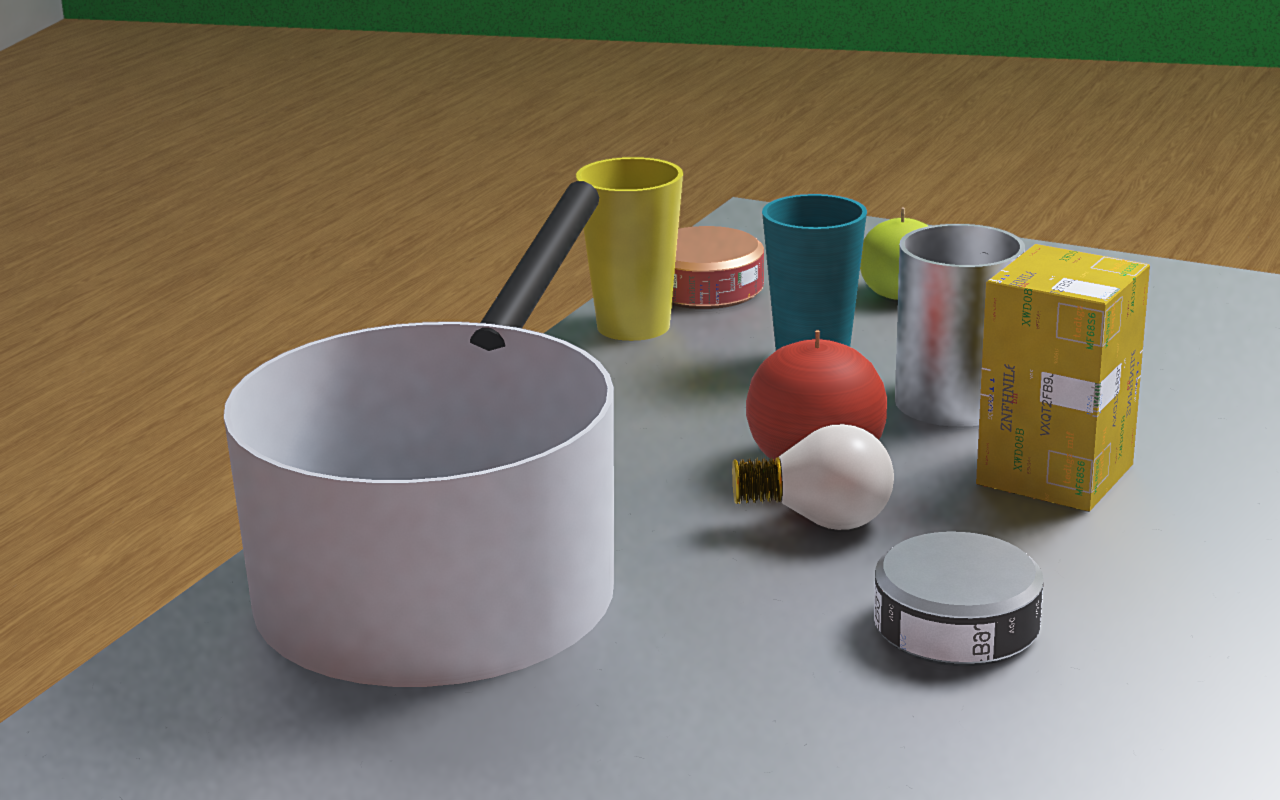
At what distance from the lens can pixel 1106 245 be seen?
350.9cm

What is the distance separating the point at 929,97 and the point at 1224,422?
3.119 metres

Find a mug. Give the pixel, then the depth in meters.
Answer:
[945,318], 1.264 meters

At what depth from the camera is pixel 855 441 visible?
45.11 inches

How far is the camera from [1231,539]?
115.1 cm

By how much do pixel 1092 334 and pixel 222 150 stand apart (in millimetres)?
3187

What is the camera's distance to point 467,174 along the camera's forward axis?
3934 millimetres

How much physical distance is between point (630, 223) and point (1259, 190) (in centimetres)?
263.0

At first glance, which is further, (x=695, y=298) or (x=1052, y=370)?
(x=695, y=298)

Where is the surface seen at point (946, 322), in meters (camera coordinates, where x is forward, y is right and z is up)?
(1.265, 0.187, 0.047)

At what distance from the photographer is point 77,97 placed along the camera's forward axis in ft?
14.685

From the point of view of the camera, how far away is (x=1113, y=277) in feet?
3.824

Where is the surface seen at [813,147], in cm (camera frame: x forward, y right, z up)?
(403.8, 33.7, 49.1)

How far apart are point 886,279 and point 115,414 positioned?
1.778 meters

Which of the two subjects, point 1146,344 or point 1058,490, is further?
point 1146,344

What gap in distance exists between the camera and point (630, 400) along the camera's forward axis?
1338 mm

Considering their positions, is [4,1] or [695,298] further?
[4,1]

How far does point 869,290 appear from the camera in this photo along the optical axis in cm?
150.4
